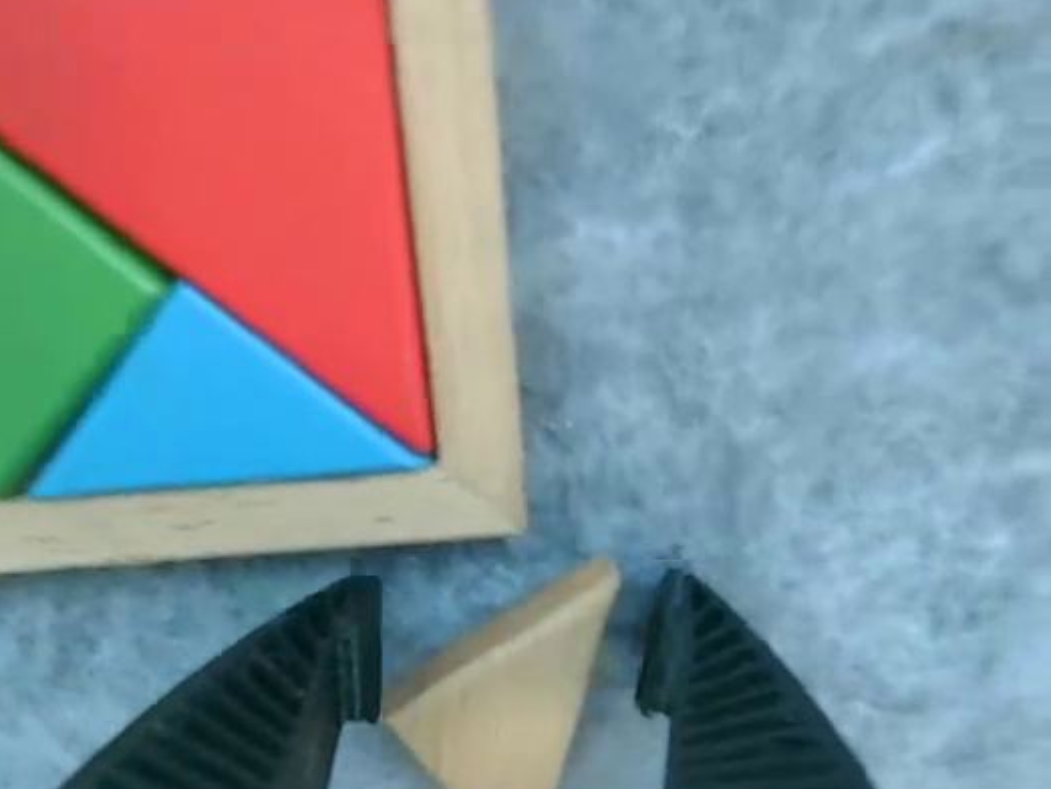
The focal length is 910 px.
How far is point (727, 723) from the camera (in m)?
0.09
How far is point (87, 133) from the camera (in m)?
0.09
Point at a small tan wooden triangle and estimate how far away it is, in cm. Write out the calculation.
Position in the image: (488, 713)
Endpoints: (415, 674), (575, 722)
Size in pixels = √((575 − 415)² + (722 − 674)²) = 167 px
Physical size ≈ 2.1 cm
Depth = focal length × physical size / size in pixels = 910 × 2.1 / 167 = 11.4 cm
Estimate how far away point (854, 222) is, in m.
0.10
